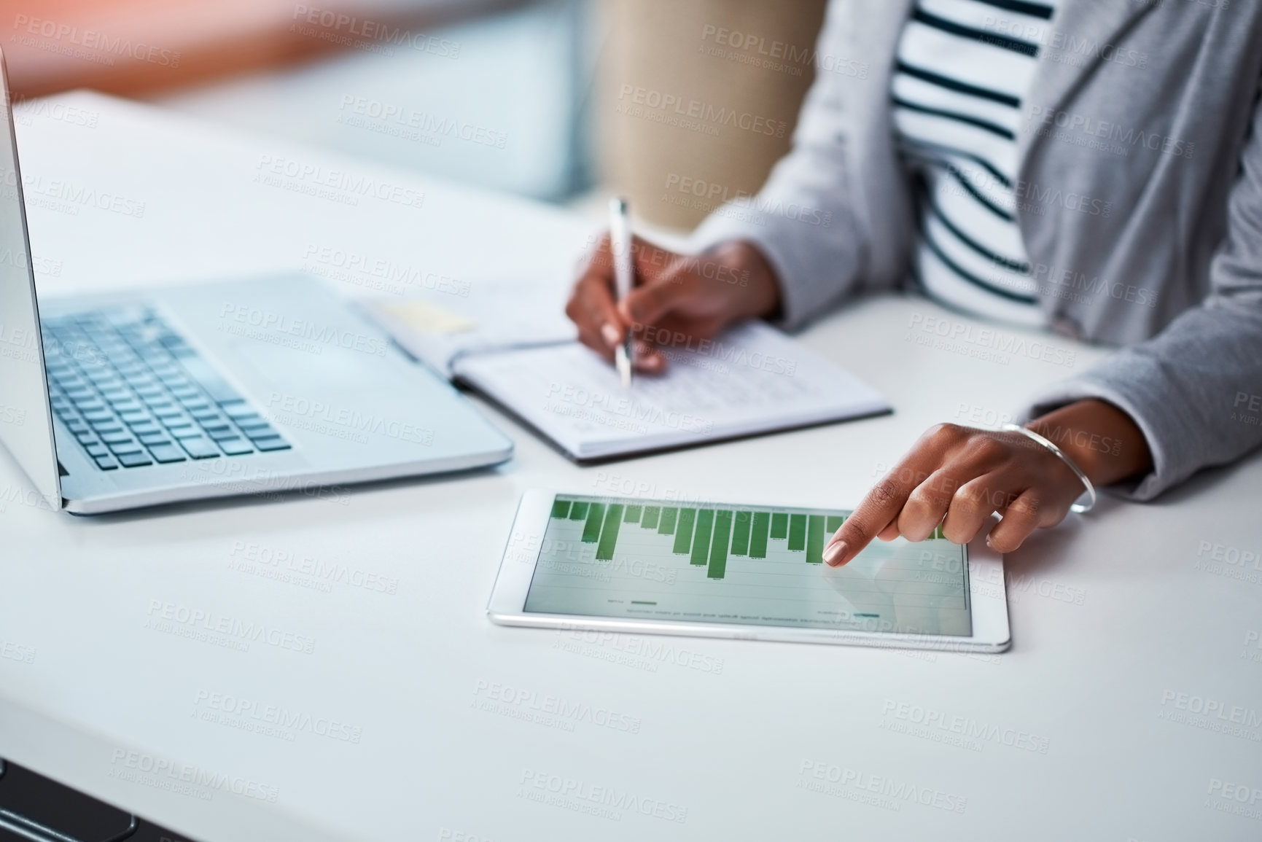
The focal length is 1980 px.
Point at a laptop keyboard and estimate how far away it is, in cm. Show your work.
Position in the image: (144, 393)
Endpoints: (46, 345), (286, 448)
Size in pixels = √((286 - 46)² + (448 - 345)²) = 261 px
Real size ≈ 13.5 cm
Depth = focal length × real size / size in pixels = 1980 × 13.5 / 261 = 102.4 cm
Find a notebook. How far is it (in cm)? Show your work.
Position in the image: (593, 391)
Endpoints: (362, 305), (889, 410)
Size in pixels = √((889 - 362)² + (410 - 305)²) = 537 px
Real size ≈ 29.8 cm
Depth = focal length × real size / size in pixels = 1980 × 29.8 / 537 = 109.9 cm
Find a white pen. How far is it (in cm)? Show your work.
Position in the image: (622, 274)
Endpoints: (620, 196), (625, 386)
Size in pixels = √((625 - 620)² + (386 - 196)²) = 190 px
Real size ≈ 11.0 cm
Depth = focal length × real size / size in pixels = 1980 × 11.0 / 190 = 114.6 cm
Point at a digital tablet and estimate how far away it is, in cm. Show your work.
Position in the image: (741, 574)
Endpoints: (506, 555), (1006, 601)
Size in pixels = √((1006 - 506)² + (601 - 555)²) = 502 px
Real size ≈ 23.2 cm
Depth = focal length × real size / size in pixels = 1980 × 23.2 / 502 = 91.5 cm
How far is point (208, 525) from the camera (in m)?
0.943
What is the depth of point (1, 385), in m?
0.952
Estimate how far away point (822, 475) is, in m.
1.019
